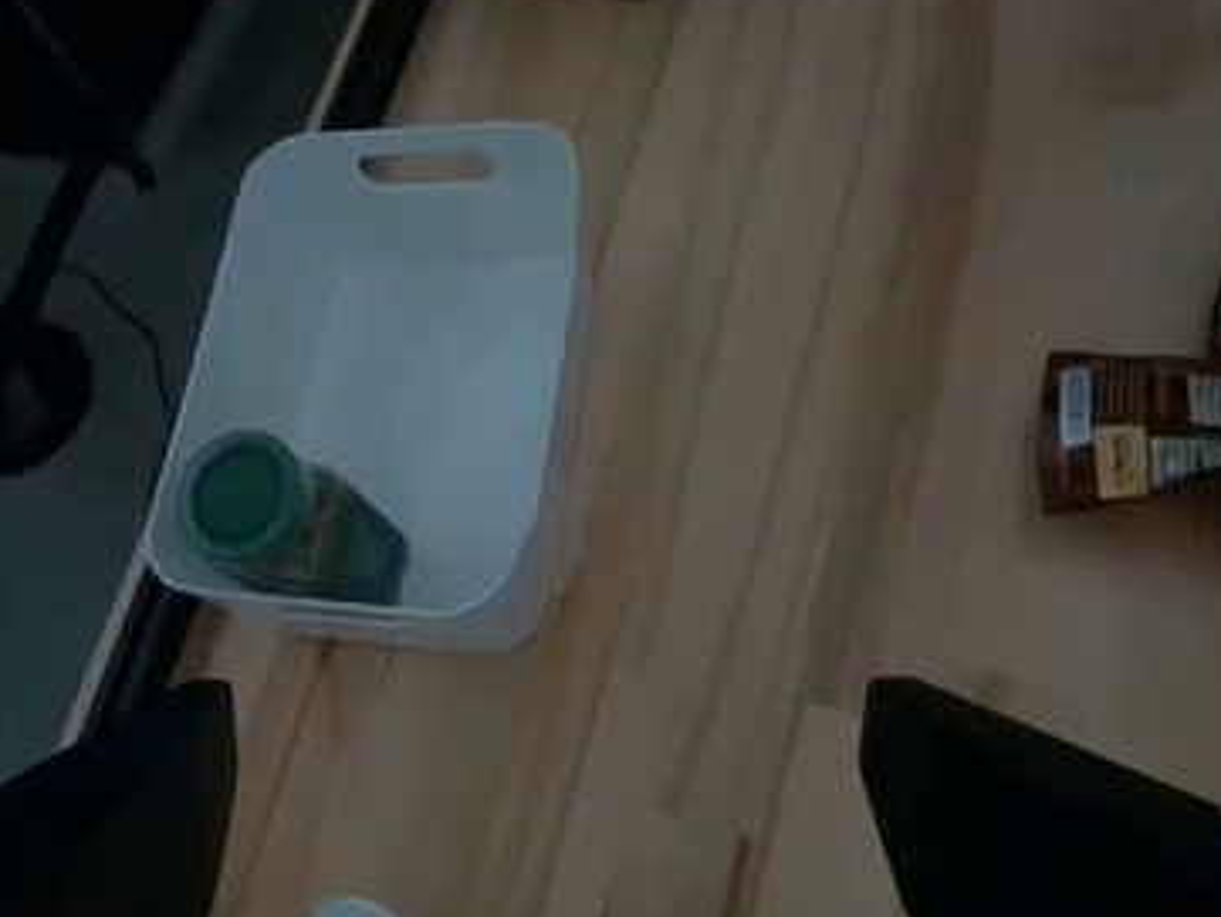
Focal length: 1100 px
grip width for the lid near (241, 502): 4 cm.
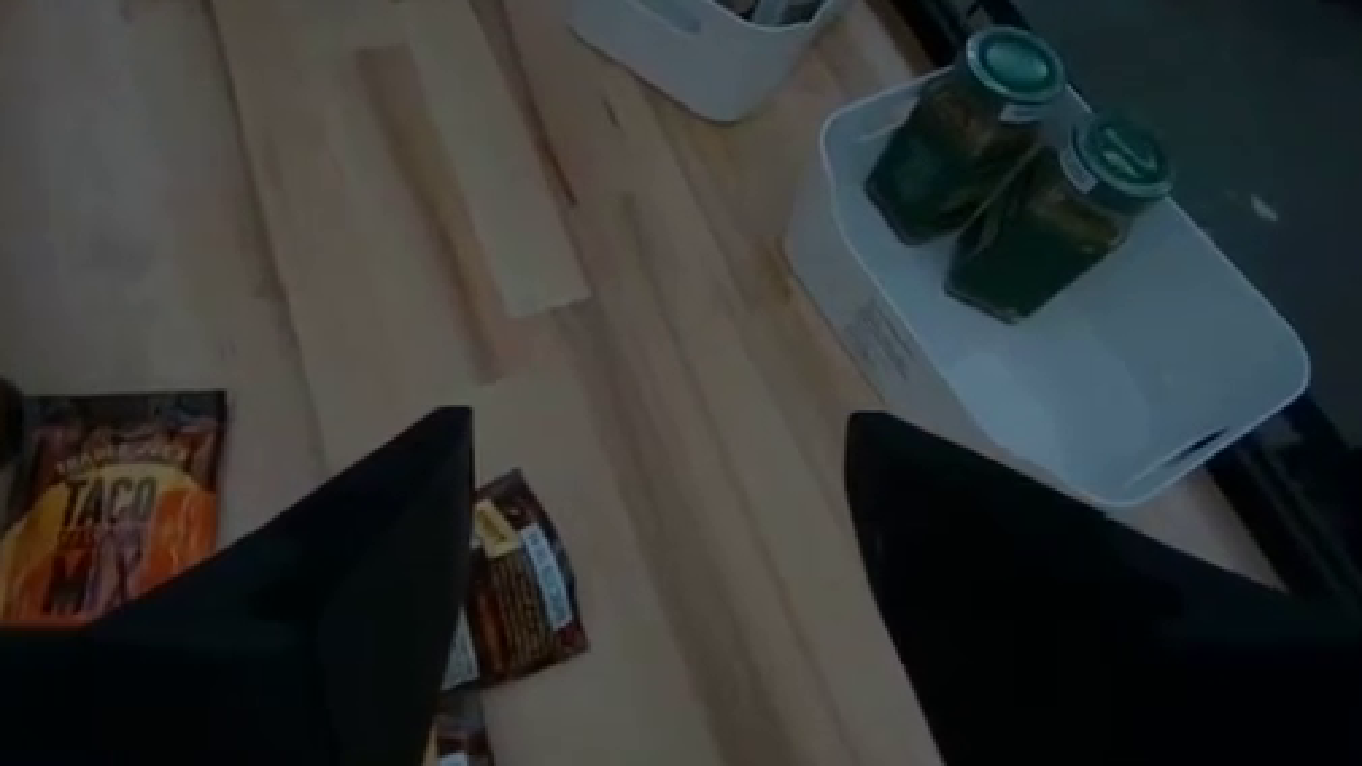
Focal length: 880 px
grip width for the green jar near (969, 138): 5 cm.
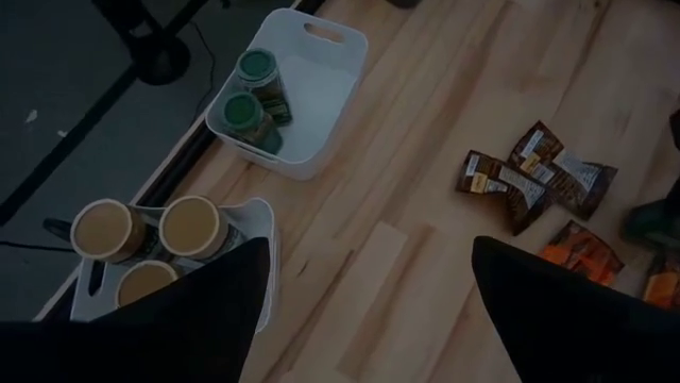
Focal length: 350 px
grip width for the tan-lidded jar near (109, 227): 6 cm.
